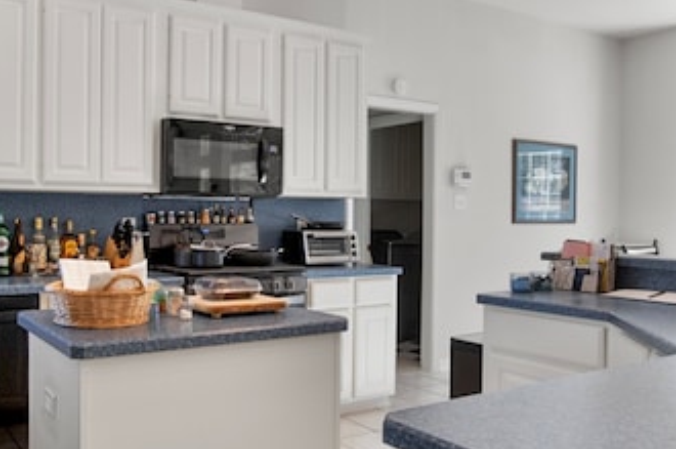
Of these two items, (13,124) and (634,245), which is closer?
(13,124)

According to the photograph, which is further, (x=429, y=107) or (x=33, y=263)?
(x=429, y=107)

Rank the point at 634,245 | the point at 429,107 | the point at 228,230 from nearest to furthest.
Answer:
1. the point at 228,230
2. the point at 429,107
3. the point at 634,245

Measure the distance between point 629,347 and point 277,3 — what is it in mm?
3459

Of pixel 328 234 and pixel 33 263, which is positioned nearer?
pixel 33 263

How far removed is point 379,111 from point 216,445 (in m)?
4.15

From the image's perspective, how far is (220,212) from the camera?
4571 mm

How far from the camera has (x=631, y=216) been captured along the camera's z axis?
7.37 meters

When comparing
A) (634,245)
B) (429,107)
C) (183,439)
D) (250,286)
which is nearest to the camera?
(183,439)

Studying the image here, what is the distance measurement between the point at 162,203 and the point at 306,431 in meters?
2.50

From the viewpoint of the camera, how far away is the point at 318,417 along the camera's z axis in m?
2.22

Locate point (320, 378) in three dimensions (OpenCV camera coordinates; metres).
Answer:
(-0.06, 0.48, 2.22)

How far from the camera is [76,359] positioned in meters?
1.78

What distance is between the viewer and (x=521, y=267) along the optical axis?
21.3ft

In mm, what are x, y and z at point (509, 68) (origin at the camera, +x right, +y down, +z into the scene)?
(1489, -1371, 6436)

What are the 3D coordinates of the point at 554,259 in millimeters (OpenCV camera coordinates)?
(957, 157, 3271)

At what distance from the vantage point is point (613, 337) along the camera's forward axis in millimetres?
2483

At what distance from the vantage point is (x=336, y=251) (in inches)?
187

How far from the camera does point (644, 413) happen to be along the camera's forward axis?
1260mm

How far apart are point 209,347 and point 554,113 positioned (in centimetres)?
558

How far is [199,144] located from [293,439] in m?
2.33

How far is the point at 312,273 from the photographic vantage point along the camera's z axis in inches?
171

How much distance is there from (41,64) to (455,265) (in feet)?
11.9
